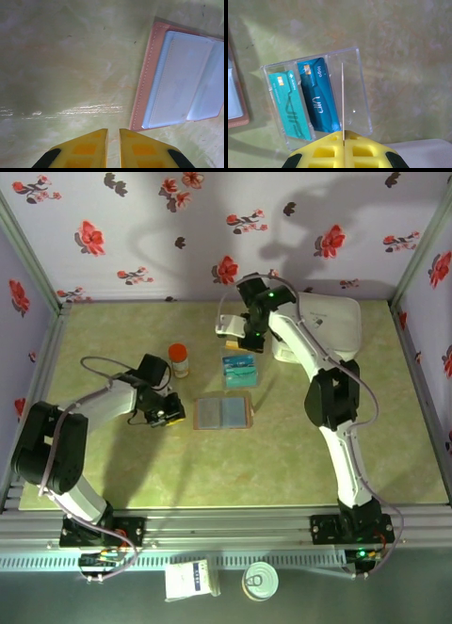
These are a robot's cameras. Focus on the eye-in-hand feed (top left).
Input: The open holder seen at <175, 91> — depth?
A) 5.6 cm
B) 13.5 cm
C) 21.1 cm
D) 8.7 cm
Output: B
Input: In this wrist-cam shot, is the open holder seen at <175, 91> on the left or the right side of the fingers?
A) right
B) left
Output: A
